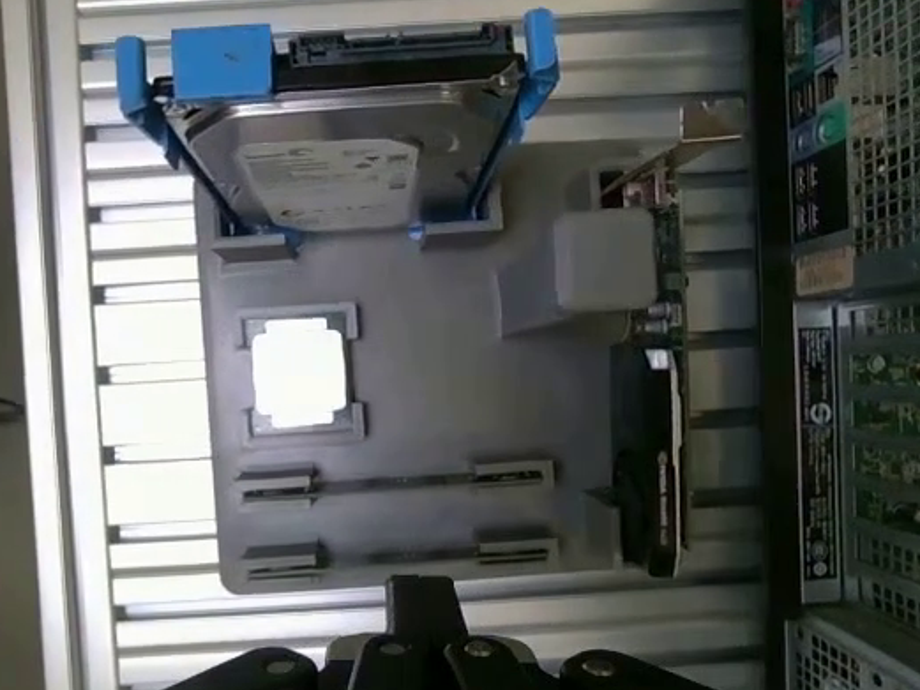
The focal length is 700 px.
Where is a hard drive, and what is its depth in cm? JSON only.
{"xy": [336, 165], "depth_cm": 23.4}
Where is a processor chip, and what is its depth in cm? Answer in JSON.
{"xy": [301, 378], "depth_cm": 32.2}
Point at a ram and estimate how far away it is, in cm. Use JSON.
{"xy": [396, 479], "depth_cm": 33.4}
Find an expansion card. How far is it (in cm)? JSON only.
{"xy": [650, 484], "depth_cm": 26.9}
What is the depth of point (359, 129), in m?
0.206
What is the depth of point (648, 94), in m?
0.343
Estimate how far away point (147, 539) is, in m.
0.349
